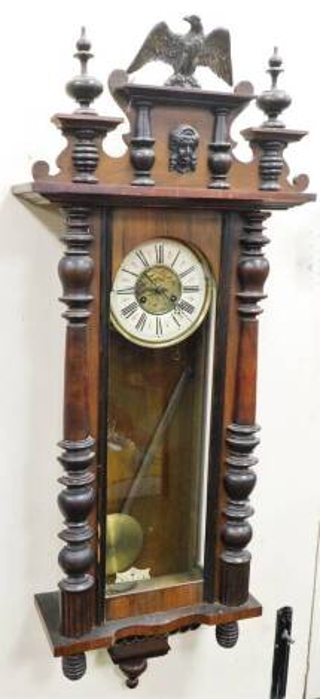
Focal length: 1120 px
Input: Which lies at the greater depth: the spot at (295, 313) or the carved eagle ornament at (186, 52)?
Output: As for the spot at (295, 313) and the carved eagle ornament at (186, 52), the farther away is the spot at (295, 313).
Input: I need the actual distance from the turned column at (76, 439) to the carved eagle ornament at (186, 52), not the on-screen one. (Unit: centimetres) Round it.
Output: The 3D distance between the turned column at (76, 439) and the carved eagle ornament at (186, 52) comes to 69 cm.
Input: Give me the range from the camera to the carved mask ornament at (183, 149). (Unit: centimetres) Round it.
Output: The camera sees the carved mask ornament at (183, 149) at a depth of 190 cm.
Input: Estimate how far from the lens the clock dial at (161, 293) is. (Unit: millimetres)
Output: Measured from the camera, the clock dial at (161, 293) is 1987 mm away.
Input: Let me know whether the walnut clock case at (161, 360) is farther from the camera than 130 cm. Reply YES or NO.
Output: YES
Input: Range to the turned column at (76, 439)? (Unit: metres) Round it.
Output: Relative to the camera, the turned column at (76, 439) sits at a depth of 1.92 m.
